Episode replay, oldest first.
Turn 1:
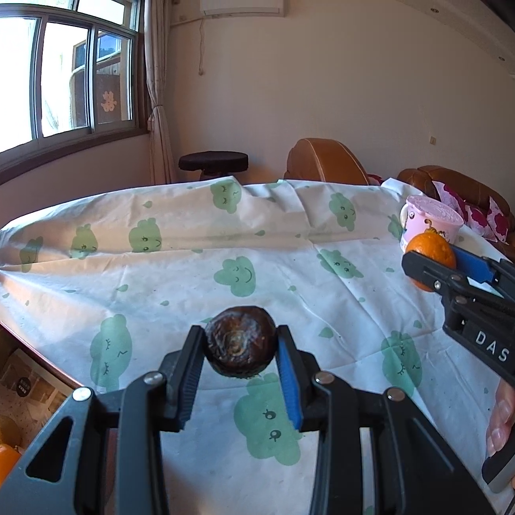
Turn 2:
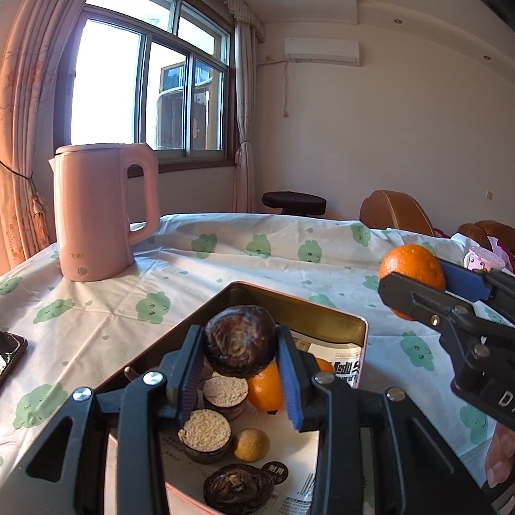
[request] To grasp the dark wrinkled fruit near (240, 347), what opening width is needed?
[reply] 3.5 cm
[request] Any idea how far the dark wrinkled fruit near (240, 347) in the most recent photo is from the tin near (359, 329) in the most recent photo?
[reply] 15.6 cm
